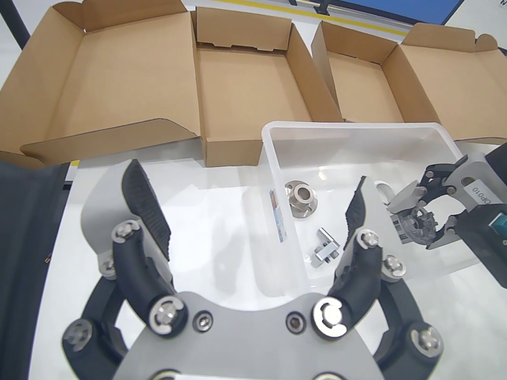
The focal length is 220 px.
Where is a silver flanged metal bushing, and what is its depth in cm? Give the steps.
Pixel: (302, 198)
Endpoints: (298, 180), (307, 217)
Size in pixels = √((307 − 298)² + (217 − 180)²) = 38 px
True size ≈ 5.4 cm
Distance from the camera = focal length × true size / size in pixels = 220 × 5.4 / 38 = 31.3 cm
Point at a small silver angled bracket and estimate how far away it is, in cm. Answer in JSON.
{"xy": [326, 247], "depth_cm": 29.2}
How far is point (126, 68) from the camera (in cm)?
35.1
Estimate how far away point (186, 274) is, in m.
0.263
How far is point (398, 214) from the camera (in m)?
0.281
